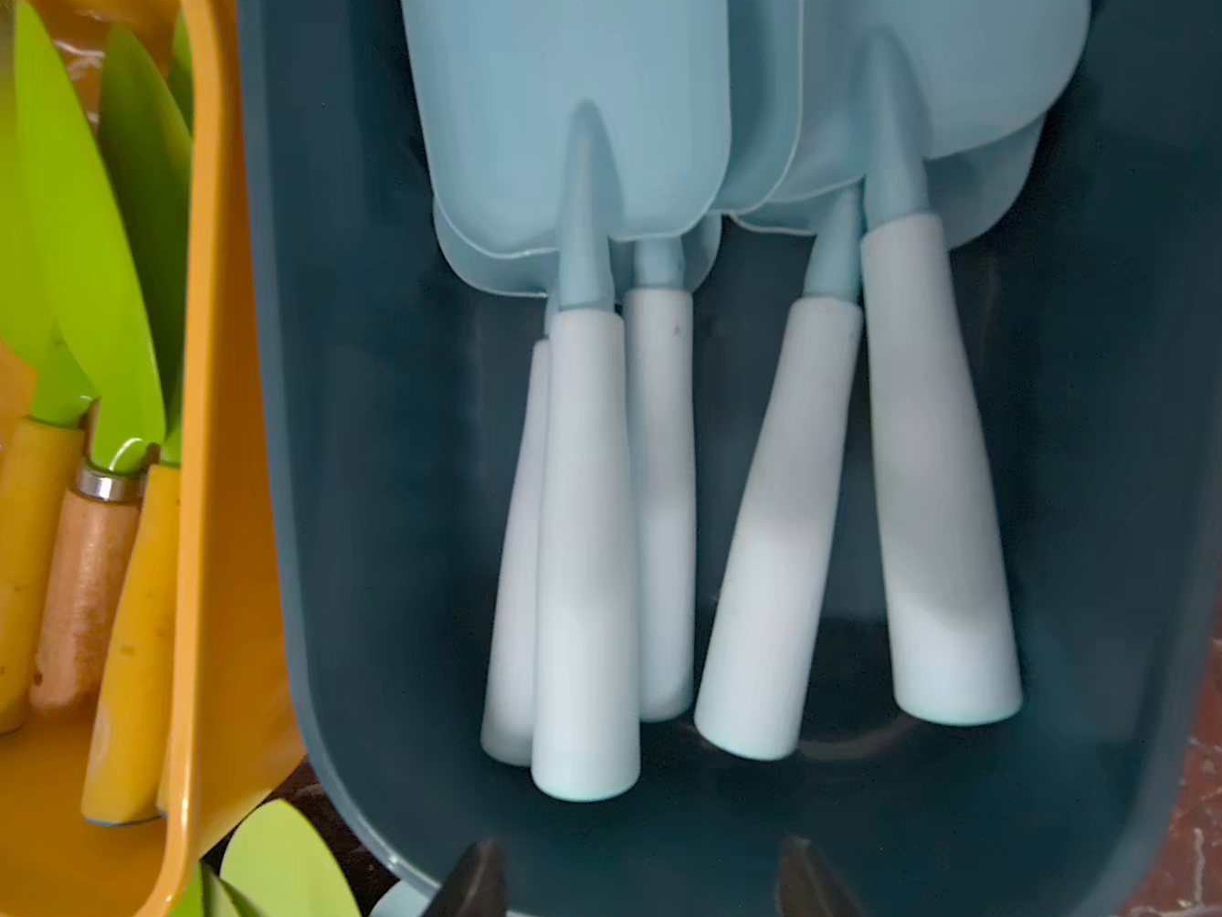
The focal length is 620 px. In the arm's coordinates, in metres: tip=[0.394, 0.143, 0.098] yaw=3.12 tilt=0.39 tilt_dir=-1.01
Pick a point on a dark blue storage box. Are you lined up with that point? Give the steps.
Dark blue storage box: pixel (989, 834)
Spot straight below the gripper: (696, 702)
Gap right in the image ≈ 0.062 m
Gap up in the image ≈ -0.016 m
Image right, in the arm's axes = (cos(yaw), sin(yaw)) = (cos(3.12), sin(3.12)) = (-1.000, 0.022)
Image up, in the arm's axes = (-sin(yaw), cos(yaw)) = (-0.022, -1.000)
Move = gap right × image right + gap up × image up = 0.062 × (-1.000, 0.022) + (-0.016) × (-0.022, -1.000) = (-0.062, 0.017) m
New position = tip + move = (0.394, 0.143) + (-0.062, 0.017) = (0.332, 0.160) m
Distance to move = √((-0.062)² + 0.017²) = 0.064 m
Lined up (within 0.02 m)? 0.064 ≥ 0.02, so no
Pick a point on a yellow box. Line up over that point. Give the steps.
Yellow box: pixel (39, 864)
Spot straight below the gripper: (696, 702)
Gap right in the image ≈ -0.188 m
Gap up in the image ≈ -0.056 m
Image right, in the arm's axes = (cos(yaw), sin(yaw)) = (cos(3.12), sin(3.12)) = (-1.000, 0.022)
Image up, in the arm's axes = (-sin(yaw), cos(yaw)) = (-0.022, -1.000)
Move = gap right × image right + gap up × image up = -0.188 × (-1.000, 0.022) + (-0.056) × (-0.022, -1.000) = (0.189, 0.052) m
New position = tip + move = (0.394, 0.143) + (0.189, 0.052) = (0.583, 0.195) m
Distance to move = √(0.189² + 0.052²) = 0.196 m
Lined up before the move (within 0.02 m)? 0.196 ≥ 0.02, so no
